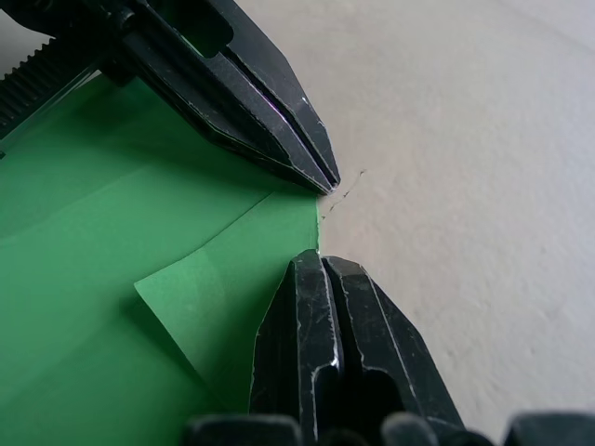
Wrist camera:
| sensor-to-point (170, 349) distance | 3.5 inches |
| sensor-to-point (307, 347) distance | 2.4 inches |
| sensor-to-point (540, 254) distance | 4.1 inches |
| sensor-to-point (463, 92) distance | 5.6 inches |
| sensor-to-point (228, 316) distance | 3.6 inches |
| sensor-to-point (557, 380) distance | 3.3 inches |
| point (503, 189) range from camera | 4.6 inches |
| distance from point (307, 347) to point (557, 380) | 2.6 inches |
